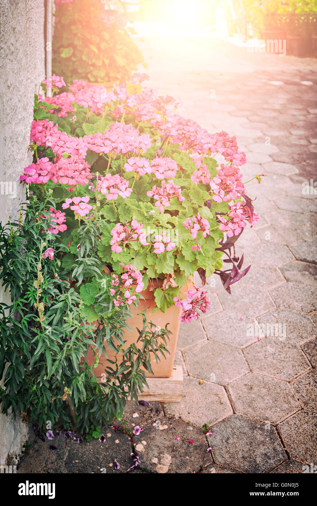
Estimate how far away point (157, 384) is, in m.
2.113
